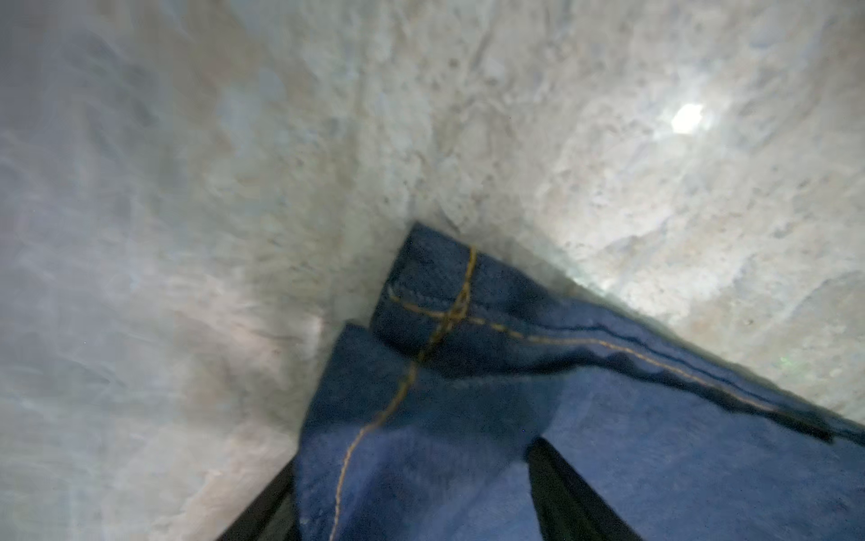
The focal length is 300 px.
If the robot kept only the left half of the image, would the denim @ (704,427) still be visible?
no
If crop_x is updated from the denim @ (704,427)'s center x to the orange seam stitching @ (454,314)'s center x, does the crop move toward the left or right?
left
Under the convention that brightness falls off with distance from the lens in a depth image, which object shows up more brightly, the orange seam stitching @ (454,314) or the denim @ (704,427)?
the orange seam stitching
